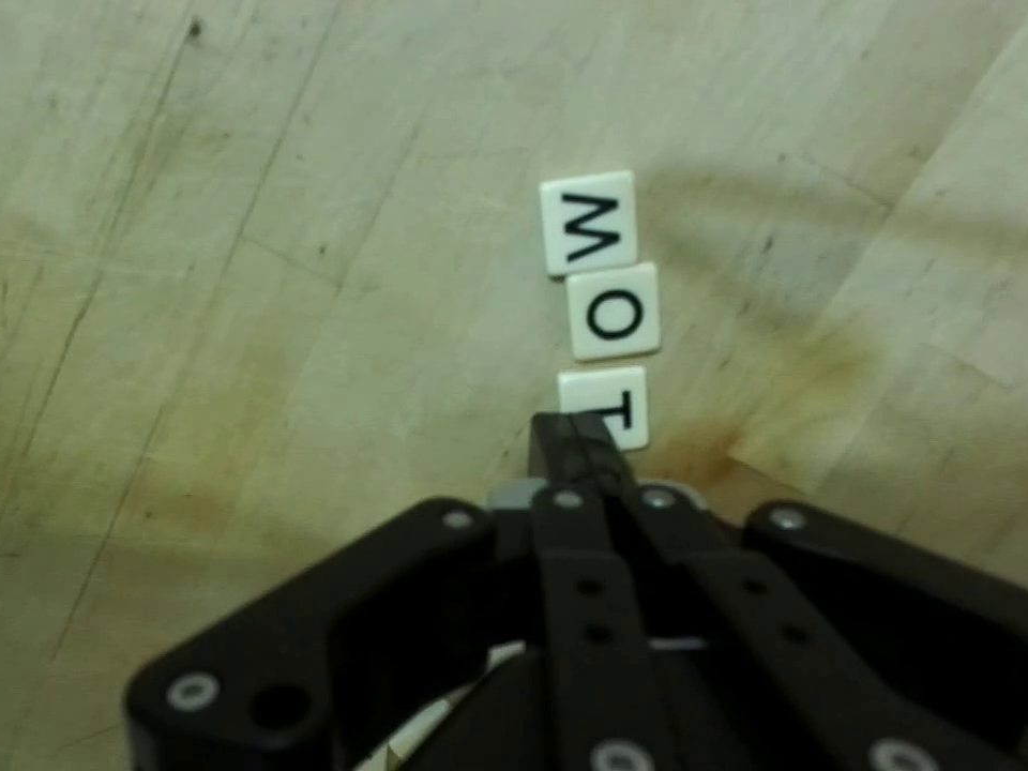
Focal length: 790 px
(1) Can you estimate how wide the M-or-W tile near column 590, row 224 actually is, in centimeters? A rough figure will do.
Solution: About 2 cm across.
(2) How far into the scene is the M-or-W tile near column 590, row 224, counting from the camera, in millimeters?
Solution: Close to 159 mm.
